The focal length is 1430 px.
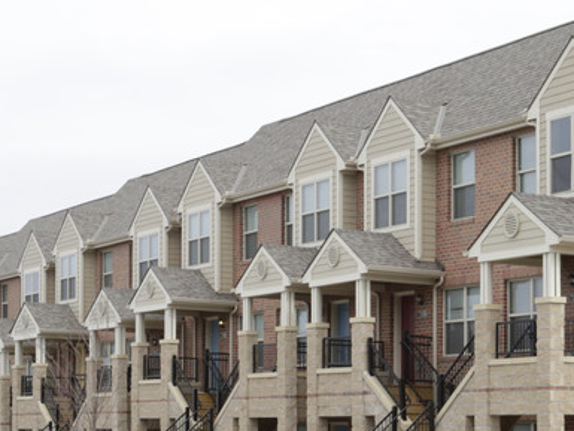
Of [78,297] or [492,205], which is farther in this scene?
[78,297]

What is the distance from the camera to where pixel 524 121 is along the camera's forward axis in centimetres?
3217

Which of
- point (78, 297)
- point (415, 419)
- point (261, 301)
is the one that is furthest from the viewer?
point (78, 297)

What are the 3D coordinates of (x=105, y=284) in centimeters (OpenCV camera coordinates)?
(-701, 267, 5566)

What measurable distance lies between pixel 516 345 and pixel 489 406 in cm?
147

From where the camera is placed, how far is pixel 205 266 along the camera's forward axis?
46.9 metres

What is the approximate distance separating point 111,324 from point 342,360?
13.7m

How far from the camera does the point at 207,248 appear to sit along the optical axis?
46.9m

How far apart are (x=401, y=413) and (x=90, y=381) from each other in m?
15.5

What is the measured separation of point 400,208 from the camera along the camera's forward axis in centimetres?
3649

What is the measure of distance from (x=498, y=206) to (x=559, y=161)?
2.36m

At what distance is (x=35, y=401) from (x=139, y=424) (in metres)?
9.83

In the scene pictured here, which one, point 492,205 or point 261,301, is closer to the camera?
point 492,205

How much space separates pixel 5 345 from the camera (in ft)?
191

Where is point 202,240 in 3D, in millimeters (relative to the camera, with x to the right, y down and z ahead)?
(-2789, 847, 47375)

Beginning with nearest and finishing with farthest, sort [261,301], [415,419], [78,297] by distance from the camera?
[415,419] → [261,301] → [78,297]

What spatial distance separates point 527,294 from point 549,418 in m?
5.09

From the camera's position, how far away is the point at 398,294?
3665 centimetres

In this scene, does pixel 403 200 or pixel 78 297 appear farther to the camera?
pixel 78 297

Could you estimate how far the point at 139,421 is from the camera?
4550 cm

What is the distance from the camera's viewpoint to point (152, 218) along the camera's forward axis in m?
50.9

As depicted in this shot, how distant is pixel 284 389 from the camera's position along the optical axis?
121 feet

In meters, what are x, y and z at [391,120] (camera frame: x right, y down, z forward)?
(2.69, -2.44, 36.79)
